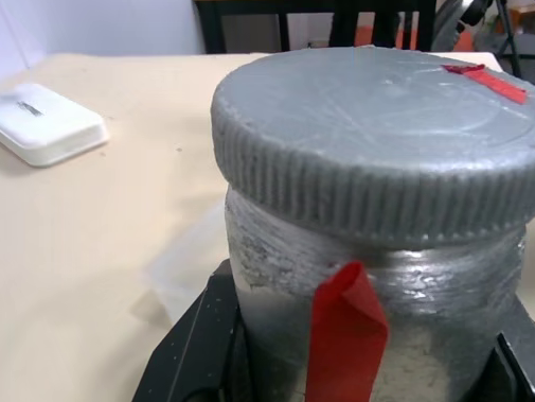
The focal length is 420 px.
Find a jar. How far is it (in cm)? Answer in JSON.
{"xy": [403, 396], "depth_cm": 6.0}
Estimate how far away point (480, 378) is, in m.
0.07
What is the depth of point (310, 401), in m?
0.06
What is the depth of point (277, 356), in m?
0.06
